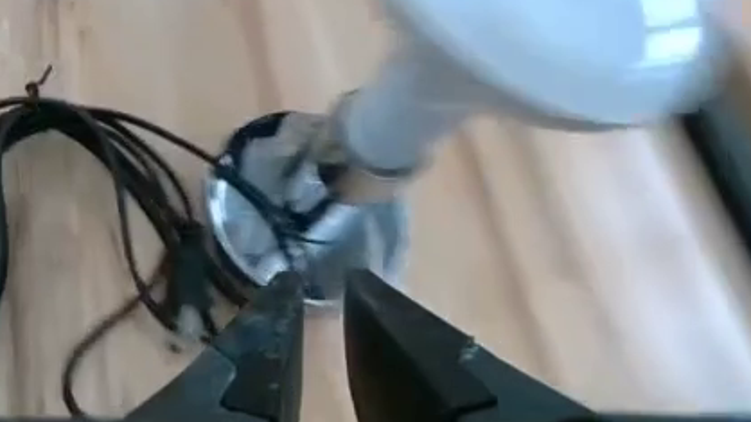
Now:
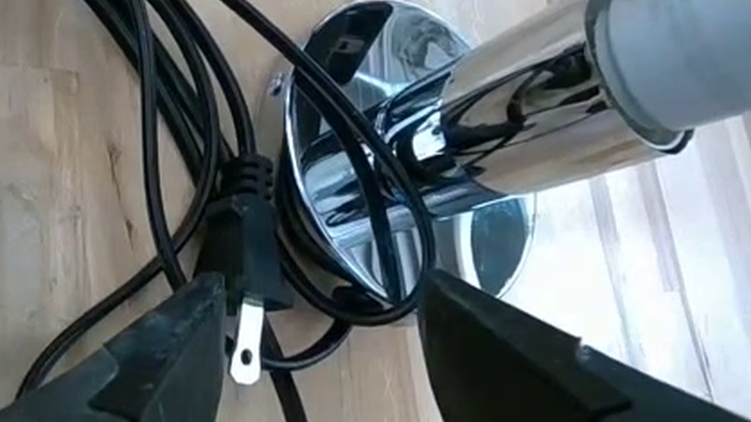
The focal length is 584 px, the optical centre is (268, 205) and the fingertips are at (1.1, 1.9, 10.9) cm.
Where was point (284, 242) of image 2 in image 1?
[222, 271]
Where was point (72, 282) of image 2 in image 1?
[93, 309]
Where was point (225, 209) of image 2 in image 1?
[181, 256]
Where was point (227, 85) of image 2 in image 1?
[173, 186]
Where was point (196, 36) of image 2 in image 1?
[155, 160]
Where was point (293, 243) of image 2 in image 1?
[225, 273]
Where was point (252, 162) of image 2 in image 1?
[196, 226]
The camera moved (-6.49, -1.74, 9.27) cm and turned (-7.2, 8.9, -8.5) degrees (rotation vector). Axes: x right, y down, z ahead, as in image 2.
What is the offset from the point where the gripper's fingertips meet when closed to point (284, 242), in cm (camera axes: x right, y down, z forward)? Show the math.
Match in image 1: (222, 271)
Lens distortion: small
With the camera's turn undone = (222, 271) rotated by (7.2, -8.9, 8.5) degrees = (126, 184)
Disparity in x = 126 - 284 = -158 px
Pixels from centre = 126 - 268 = -142 px
Depth = (focal length * move right - pixels from centre * move ahead) / disparity = (584 * (-6.49) - (-142) * 9.27) / (-158) = (-3790.16 - (-1316.34)) / (-158) = -2473.82 / (-158) = 15.7 cm
Right of the camera = (x - centre x) * depth / focal length = (284 - 268) * 15.7 / 584 = 0.4 cm
Down from the camera = (y - centre y) * depth / focal length = (242 - 205) * 15.7 / 584 = 1.0 cm
From the fingertips = (right, down, depth) - fingertips = (0.4, 1.0, 15.7) - (1.1, 1.9, 10.9) = (-0.7, -0.9, 4.8) cm
Between the fingers? no
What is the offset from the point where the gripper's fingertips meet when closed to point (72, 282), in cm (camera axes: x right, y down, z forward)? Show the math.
Match in image 1: (93, 309)
Lens distortion: small
With the camera's turn undone = (93, 309) rotated by (7.2, -8.9, 8.5) degrees = (-18, 204)
Disparity in x = -18 - 72 = -90 px
Pixels from centre = -18 - 268 = -286 px
Depth = (focal length * move right - pixels from centre * move ahead) / disparity = (584 * (-6.49) - (-286) * 9.27) / (-90) = (-3790.16 - (-2651.22)) / (-90) = -1138.94 / (-90) = 12.7 cm
Right of the camera = (x - centre x) * depth / focal length = (72 - 268) * 12.7 / 584 = -4.3 cm
Down from the camera = (y - centre y) * depth / focal length = (282 - 205) * 12.7 / 584 = 1.7 cm
From the fingertips = (right, down, depth) - fingertips = (-4.3, 1.7, 12.7) - (1.1, 1.9, 10.9) = (-5.4, -0.2, 1.8) cm
Between the fingers? no
